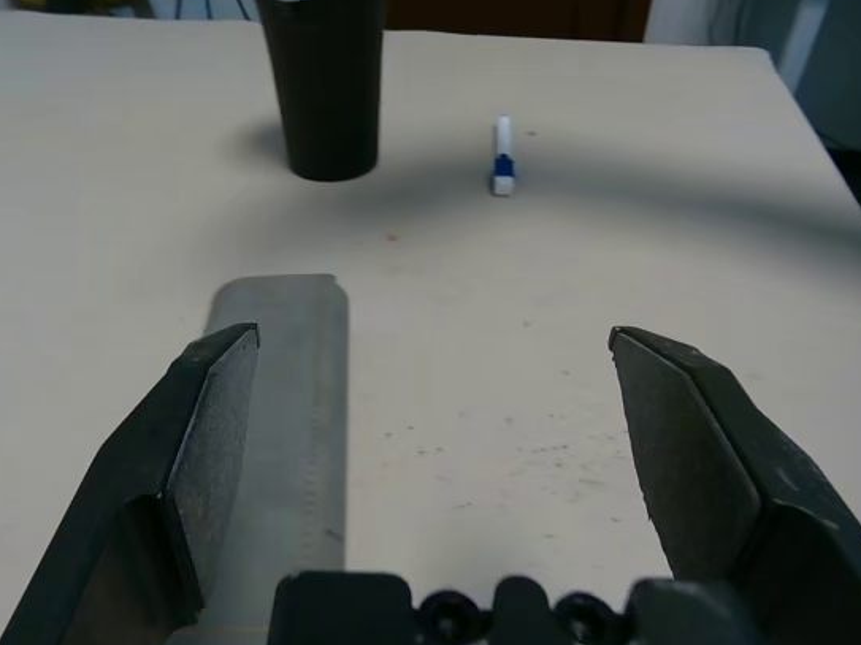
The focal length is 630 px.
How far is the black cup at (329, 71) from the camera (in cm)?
36.0
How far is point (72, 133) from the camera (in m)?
0.47
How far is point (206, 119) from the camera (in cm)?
48.5
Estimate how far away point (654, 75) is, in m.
0.53
